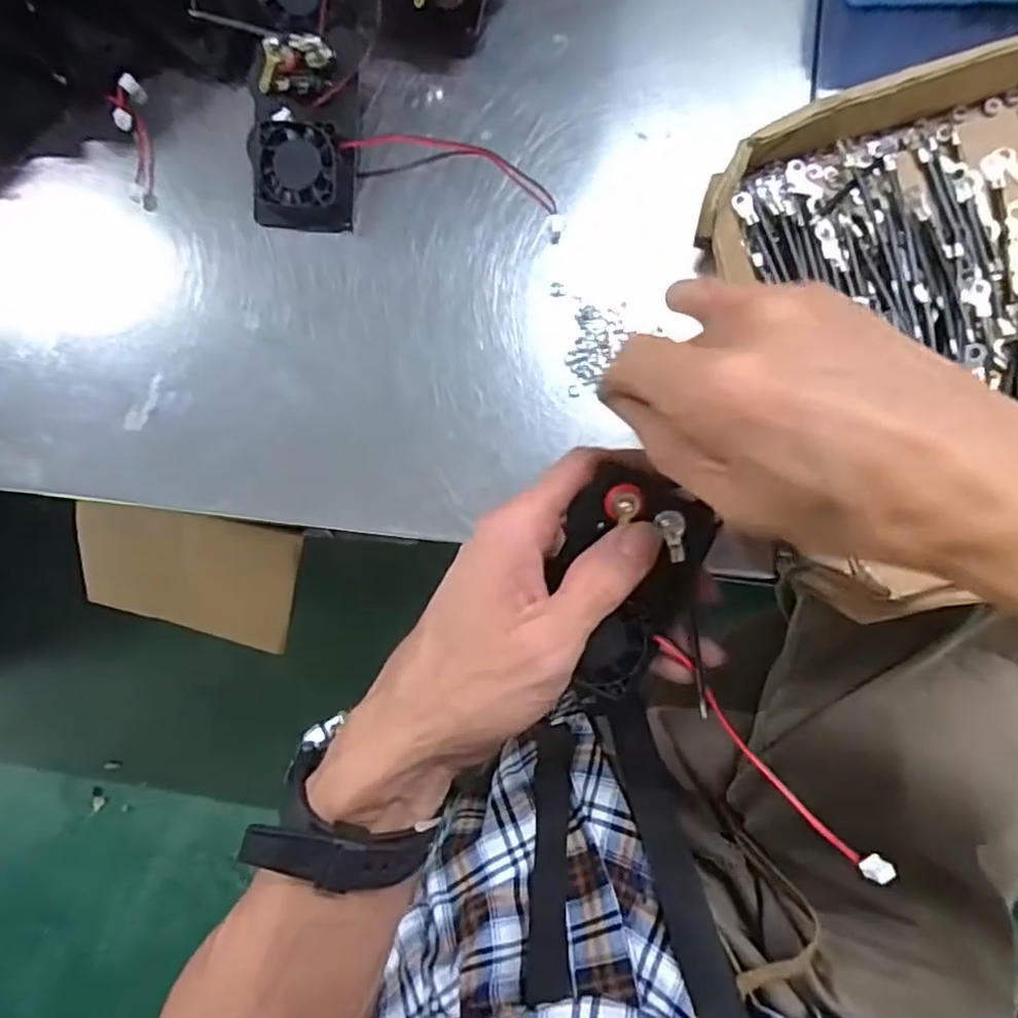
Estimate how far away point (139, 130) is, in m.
0.338
